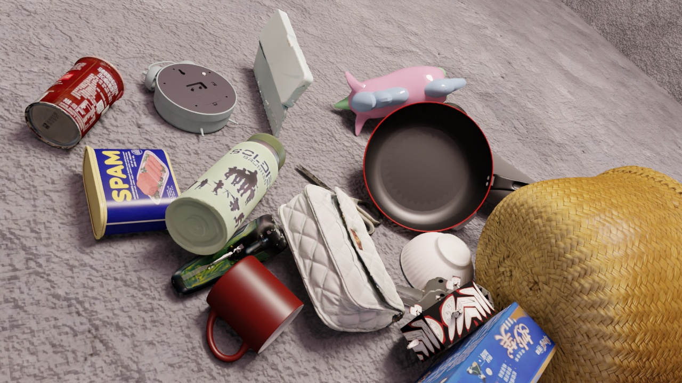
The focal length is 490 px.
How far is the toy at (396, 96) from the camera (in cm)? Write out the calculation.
Opposite edges: (335, 107), (441, 67)
Physical size ≈ 21.4 cm
Size in the image = √((441 - 335)² + (107 - 67)²) = 113 px
Depth = focal length · physical size / size in the image = 490 · 21.4 / 113 = 92.8 cm
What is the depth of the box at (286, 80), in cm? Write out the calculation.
Opposite edges: (280, 10), (277, 136)
Physical size ≈ 21.4 cm
Size in the image = √((280 - 277)² + (136 - 10)²) = 126 px
Depth = focal length · physical size / size in the image = 490 · 21.4 / 126 = 83.2 cm
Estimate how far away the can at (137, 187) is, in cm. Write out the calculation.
Opposite edges: (85, 191), (181, 192)
Physical size ≈ 11.7 cm
Size in the image = √((181 - 85)² + (192 - 191)²) = 96 px
Depth = focal length · physical size / size in the image = 490 · 11.7 / 96 = 59.7 cm
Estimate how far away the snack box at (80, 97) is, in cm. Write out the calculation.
Opposite edges: (38, 138), (115, 67)
Physical size ≈ 13.7 cm
Size in the image = √((115 - 38)² + (138 - 67)²) = 105 px
Depth = focal length · physical size / size in the image = 490 · 13.7 / 105 = 63.9 cm
